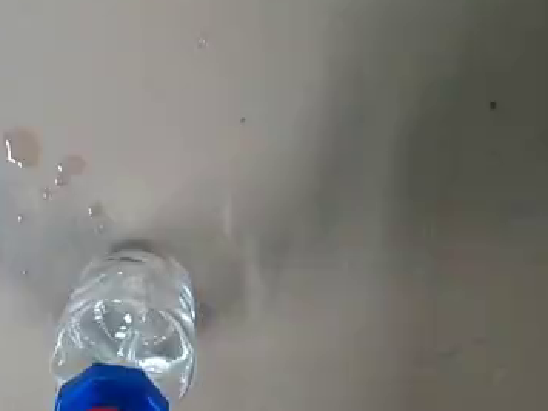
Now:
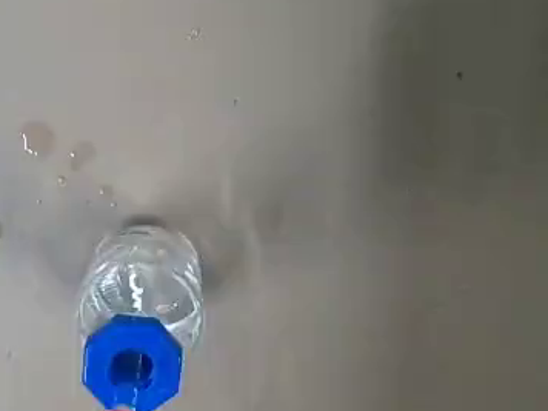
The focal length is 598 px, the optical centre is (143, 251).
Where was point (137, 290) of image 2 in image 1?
[123, 329]
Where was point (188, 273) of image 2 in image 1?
[180, 310]
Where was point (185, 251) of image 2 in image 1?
[178, 283]
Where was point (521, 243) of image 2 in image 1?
[547, 292]
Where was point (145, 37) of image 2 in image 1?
[147, 43]
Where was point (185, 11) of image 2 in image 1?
[193, 16]
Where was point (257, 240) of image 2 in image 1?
[259, 273]
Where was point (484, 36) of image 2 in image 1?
[522, 62]
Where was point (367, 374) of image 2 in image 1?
out of view
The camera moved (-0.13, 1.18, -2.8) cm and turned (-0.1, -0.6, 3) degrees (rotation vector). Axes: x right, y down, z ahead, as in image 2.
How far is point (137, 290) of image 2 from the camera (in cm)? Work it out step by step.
In image 1: (123, 329)
Lens distortion: small
With the camera's turn undone = (123, 329) rotated by (0.1, 0.6, -3) degrees = (133, 329)
Parallax in y = 329 - 290 = 39 px
Pixels from centre = 329 - 251 = 78 px
Depth = (focal length * move down - pixels from centre * move ahead) / parallax = (598 * 1.18 - 78 * (-2.8)) / 39 = (705.64 - (-218.4)) / 39 = 924.04 / 39 = 23.7 cm
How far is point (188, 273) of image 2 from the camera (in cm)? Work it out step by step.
In image 1: (180, 310)
Lens distortion: small
With the camera's turn undone = (180, 310) rotated by (0.1, 0.6, -3) degrees = (189, 307)
Parallax in y = 307 - 273 = 34 px
Pixels from centre = 307 - 251 = 56 px
Depth = (focal length * move down - pixels from centre * move ahead) / parallax = (598 * 1.18 - 56 * (-2.8)) / 34 = (705.64 - (-156.8)) / 34 = 862.44 / 34 = 25.4 cm
